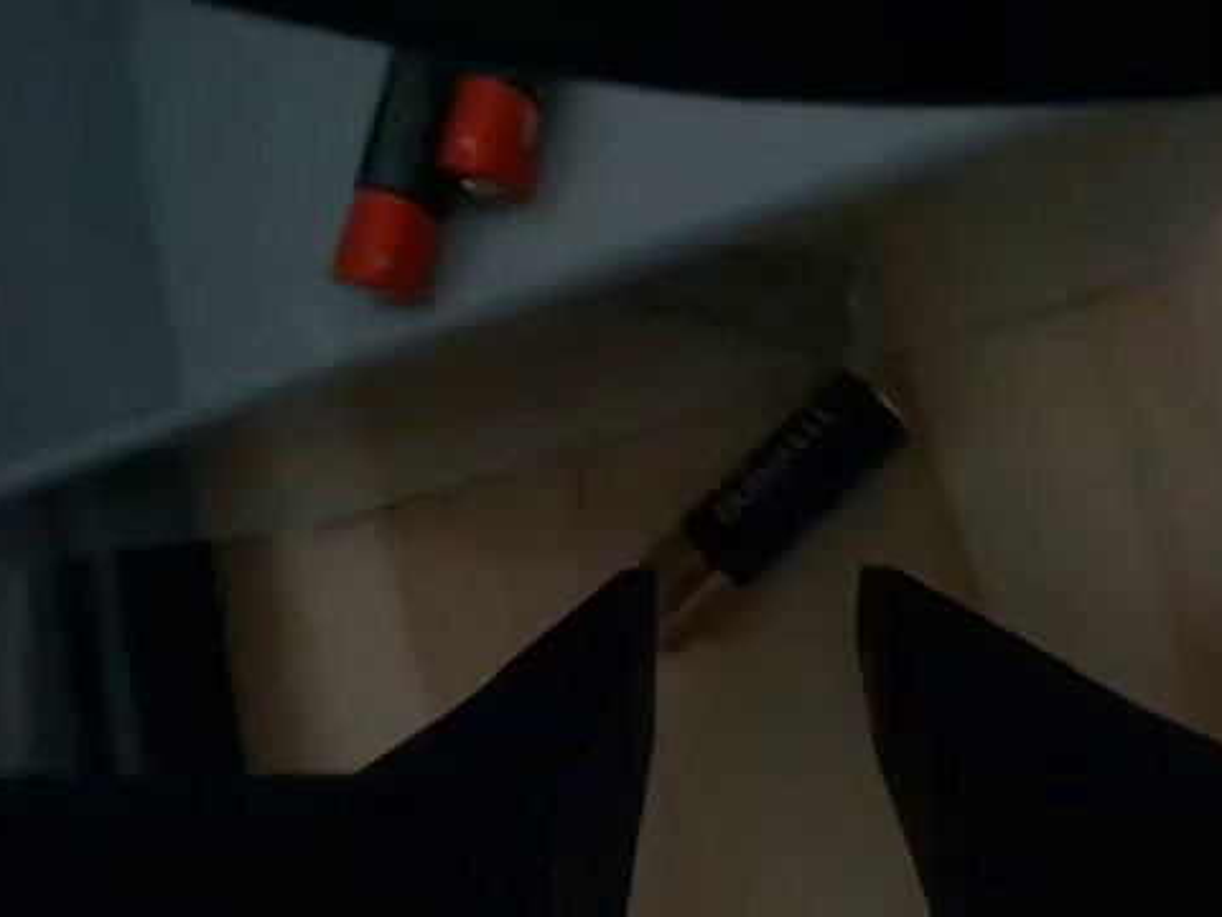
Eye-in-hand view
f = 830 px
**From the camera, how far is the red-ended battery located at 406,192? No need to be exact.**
About 14cm.

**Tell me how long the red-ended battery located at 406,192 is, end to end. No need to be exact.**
About 4cm.

